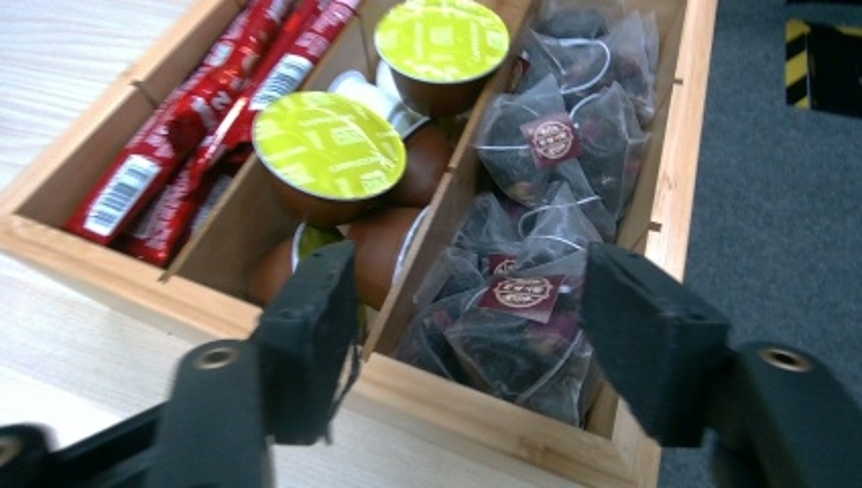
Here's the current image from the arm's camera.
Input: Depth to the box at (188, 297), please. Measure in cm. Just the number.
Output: 13.4
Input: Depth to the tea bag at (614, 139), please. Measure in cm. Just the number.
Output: 17.1
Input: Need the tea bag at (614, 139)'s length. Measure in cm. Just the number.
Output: 4.1
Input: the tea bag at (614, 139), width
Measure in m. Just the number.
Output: 0.028
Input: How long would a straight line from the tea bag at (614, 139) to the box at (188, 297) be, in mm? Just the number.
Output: 160
